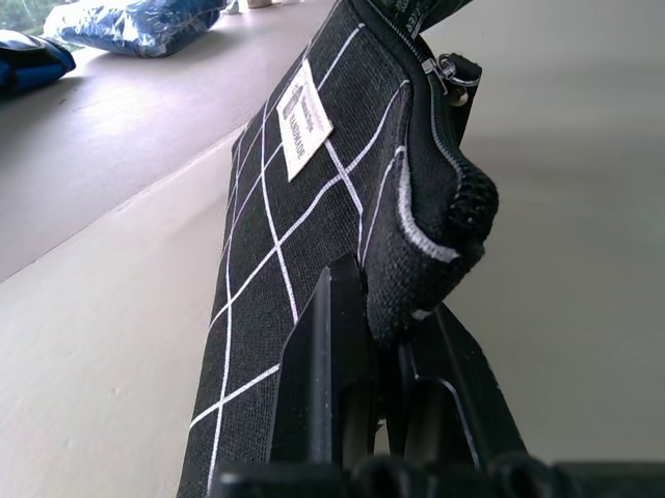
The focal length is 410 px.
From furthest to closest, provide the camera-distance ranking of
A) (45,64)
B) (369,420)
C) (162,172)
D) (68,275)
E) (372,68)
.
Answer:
(45,64), (162,172), (68,275), (372,68), (369,420)

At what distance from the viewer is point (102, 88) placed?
0.407 metres

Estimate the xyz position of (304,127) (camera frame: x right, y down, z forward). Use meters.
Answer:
(-0.011, -0.046, 0.152)

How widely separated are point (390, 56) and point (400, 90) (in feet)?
0.057

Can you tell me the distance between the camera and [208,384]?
0.134 m

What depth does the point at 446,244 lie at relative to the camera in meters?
0.060

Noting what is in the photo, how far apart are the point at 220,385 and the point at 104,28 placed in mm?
491

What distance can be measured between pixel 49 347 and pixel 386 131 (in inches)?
6.69

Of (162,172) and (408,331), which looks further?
(162,172)

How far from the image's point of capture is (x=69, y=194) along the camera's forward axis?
26.6cm

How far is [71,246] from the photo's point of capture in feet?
0.739

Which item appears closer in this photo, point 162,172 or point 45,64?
point 162,172

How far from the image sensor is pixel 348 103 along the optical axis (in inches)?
5.13

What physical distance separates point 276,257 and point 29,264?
6.60 inches

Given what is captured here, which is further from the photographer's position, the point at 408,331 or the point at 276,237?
the point at 276,237

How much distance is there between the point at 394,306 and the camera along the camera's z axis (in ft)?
0.214

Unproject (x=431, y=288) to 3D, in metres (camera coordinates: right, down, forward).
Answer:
(0.015, 0.006, 0.062)

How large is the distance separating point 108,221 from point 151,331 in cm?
9.8

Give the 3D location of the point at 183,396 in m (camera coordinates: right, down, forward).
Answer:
(-0.056, 0.055, 0.150)

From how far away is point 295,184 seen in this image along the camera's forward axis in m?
0.146

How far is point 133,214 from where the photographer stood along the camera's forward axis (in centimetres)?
24.2

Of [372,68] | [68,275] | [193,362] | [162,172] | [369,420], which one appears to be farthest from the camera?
[162,172]

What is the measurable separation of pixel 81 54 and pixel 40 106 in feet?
0.493
